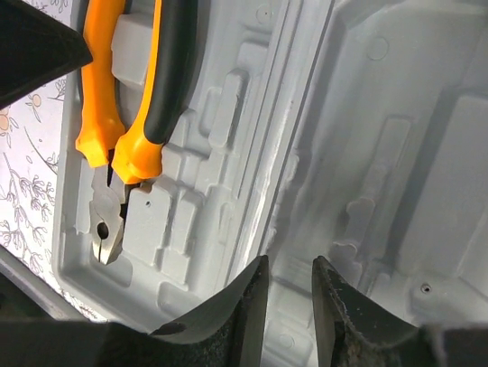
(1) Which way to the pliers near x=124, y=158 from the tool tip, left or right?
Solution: Left
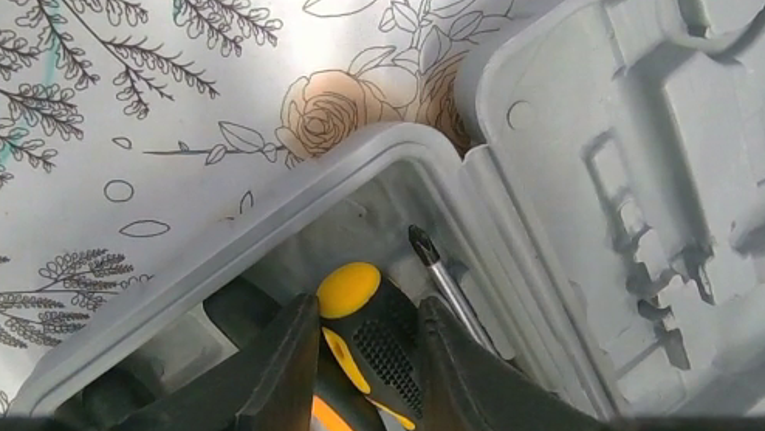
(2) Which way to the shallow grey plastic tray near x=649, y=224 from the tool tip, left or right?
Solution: Right
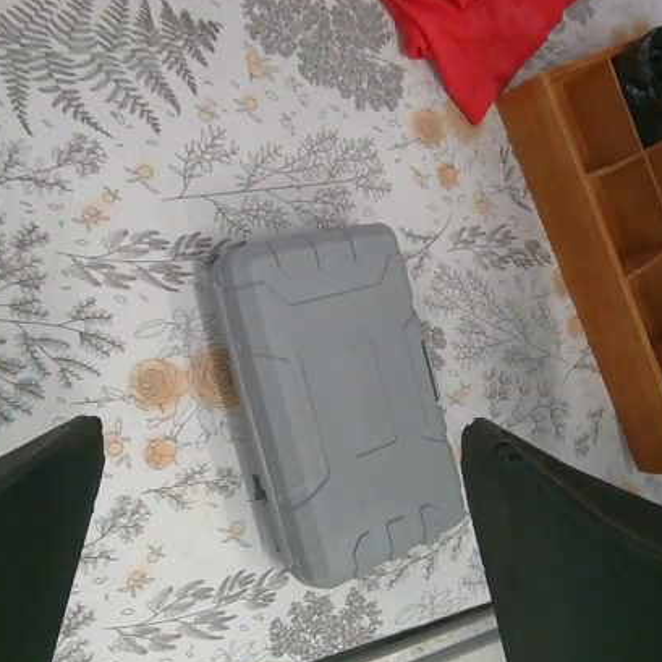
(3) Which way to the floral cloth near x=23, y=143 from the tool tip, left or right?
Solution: Left
